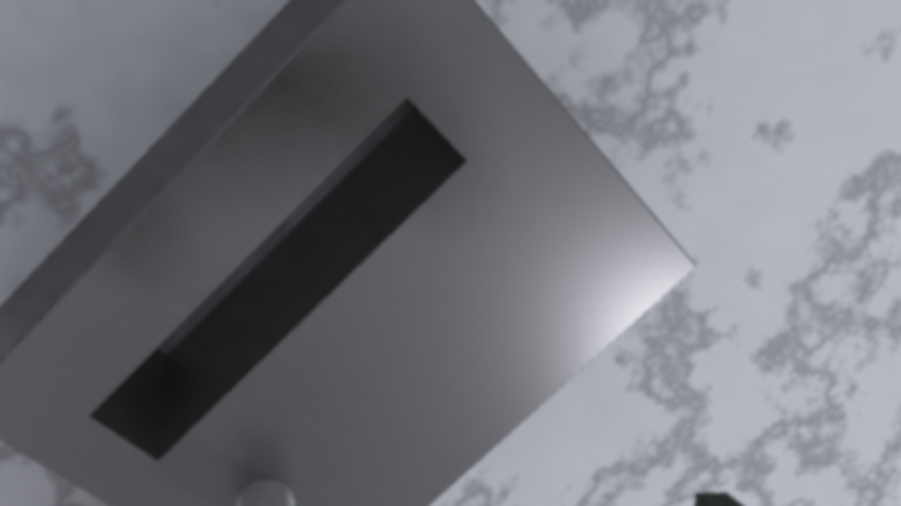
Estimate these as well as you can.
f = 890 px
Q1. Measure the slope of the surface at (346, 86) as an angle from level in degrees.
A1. Around 0°

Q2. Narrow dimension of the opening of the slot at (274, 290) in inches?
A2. Around 0.7 inches

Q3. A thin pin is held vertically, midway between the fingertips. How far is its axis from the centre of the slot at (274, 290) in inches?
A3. Around 0.8 inches

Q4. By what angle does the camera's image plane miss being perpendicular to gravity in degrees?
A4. Around 26°

